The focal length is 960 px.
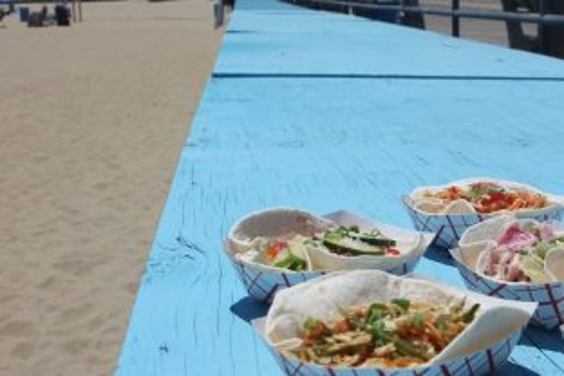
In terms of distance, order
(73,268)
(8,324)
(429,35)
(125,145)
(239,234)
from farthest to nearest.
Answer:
(125,145) → (429,35) → (73,268) → (8,324) → (239,234)

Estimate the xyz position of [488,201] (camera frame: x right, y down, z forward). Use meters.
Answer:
(0.41, 0.03, 1.86)

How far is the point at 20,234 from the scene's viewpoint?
710 cm

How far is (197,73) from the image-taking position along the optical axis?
64.0 ft

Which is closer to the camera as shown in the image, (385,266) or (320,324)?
(320,324)

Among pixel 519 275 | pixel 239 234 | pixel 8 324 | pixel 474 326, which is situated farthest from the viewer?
pixel 8 324

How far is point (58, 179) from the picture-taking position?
9017 mm

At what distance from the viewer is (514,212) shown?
5.76 ft

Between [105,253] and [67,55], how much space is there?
2072 cm

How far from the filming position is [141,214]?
7505 millimetres

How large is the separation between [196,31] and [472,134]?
34.9 m

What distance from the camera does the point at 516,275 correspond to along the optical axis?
143 cm

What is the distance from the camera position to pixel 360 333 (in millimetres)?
1216

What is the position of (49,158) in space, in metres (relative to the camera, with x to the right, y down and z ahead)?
(-2.43, -0.32, 10.25)

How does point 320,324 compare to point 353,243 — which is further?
point 353,243

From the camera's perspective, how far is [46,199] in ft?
27.0

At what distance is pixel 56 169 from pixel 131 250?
334 centimetres

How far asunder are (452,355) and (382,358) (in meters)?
0.09

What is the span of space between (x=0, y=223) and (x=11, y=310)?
218 centimetres

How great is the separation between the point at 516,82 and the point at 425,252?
317cm

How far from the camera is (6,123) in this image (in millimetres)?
13017

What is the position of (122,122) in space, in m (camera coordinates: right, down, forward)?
(-2.10, -0.87, 12.79)
